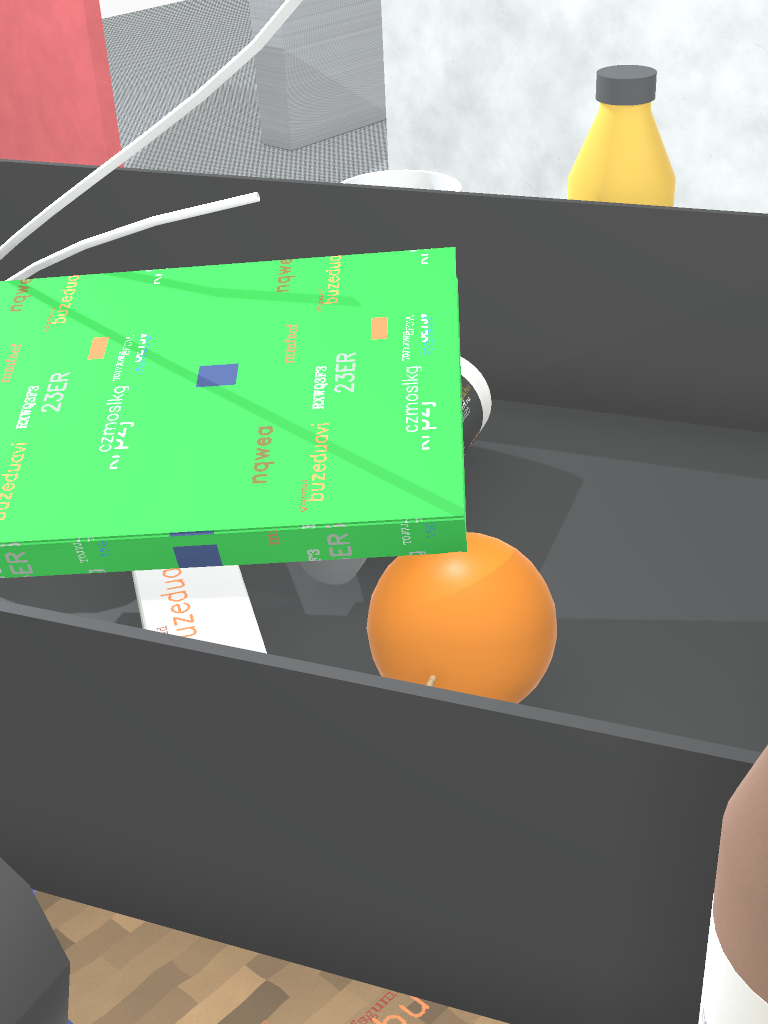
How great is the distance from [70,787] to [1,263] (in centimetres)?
49.6

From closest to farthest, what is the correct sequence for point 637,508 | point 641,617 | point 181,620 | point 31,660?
point 31,660 → point 181,620 → point 641,617 → point 637,508

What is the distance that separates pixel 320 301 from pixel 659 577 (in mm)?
193

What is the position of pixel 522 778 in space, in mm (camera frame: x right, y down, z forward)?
(36, 70, 347)

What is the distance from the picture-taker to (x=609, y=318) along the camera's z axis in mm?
701

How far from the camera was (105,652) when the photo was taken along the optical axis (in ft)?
1.25

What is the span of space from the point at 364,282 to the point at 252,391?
82 millimetres

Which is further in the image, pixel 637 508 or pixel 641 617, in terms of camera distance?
pixel 637 508

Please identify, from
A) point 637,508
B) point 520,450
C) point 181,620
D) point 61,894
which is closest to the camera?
point 61,894

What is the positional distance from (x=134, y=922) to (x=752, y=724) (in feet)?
0.78

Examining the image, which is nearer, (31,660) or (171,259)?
(31,660)

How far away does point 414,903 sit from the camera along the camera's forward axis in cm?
38.7

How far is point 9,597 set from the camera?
602mm

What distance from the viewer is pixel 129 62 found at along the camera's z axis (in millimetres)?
4948

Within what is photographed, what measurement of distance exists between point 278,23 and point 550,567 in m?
0.27

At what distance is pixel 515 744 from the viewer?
342 mm

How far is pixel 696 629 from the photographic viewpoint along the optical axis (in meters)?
0.56

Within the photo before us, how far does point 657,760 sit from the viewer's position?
1.076 feet

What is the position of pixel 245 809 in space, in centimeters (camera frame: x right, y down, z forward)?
(-4.1, 8.8, 39.3)

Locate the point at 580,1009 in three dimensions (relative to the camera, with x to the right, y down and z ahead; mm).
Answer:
(57, 144, 385)

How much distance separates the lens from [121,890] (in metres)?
0.44

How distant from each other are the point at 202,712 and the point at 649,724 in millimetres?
202
